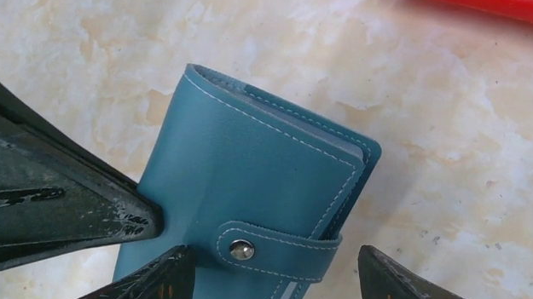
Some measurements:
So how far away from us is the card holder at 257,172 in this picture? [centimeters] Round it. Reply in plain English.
The camera is 13 centimetres from the card holder at 257,172.
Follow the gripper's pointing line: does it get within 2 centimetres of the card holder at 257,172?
Nope.
